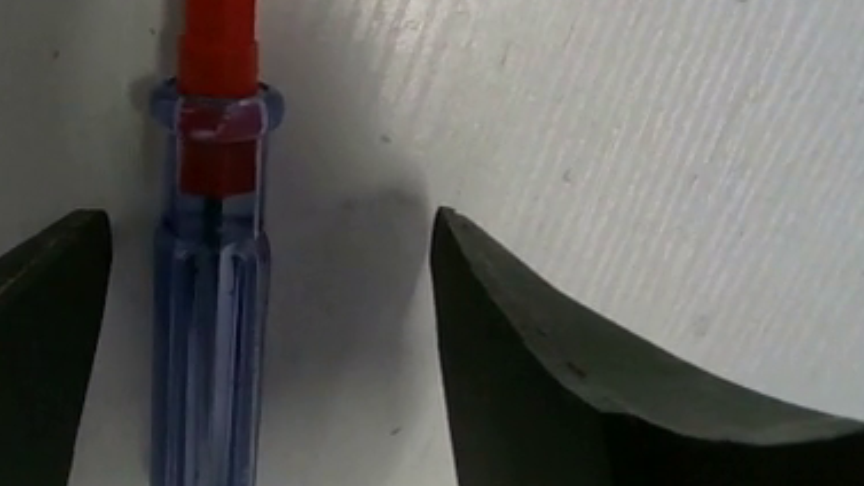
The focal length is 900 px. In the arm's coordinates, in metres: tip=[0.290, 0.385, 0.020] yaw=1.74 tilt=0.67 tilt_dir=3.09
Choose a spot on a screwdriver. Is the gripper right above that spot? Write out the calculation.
Screwdriver: at (221, 115)
Spot straight below the gripper: (267, 234)
Gap right in the picture: about -0.008 m
Gap up in the picture: about 0.023 m
Picture right, in the arm's axes = (cos(yaw), sin(yaw)) = (cos(1.74), sin(1.74)) = (-0.168, 0.986)
Picture up, in the arm's axes = (-sin(yaw), cos(yaw)) = (-0.986, -0.168)
Move = gap right * picture right + gap up * picture up = -0.008 * (-0.168, 0.986) + 0.023 * (-0.986, -0.168) = (-0.021, -0.012) m
New position = tip + move = (0.290, 0.385) + (-0.021, -0.012) = (0.269, 0.373) m
Distance to move = sqrt((-0.021)^2 + (-0.012)^2) = 0.024 m
Lined up (within 0.02 m)? 0.024 >= 0.02, so no
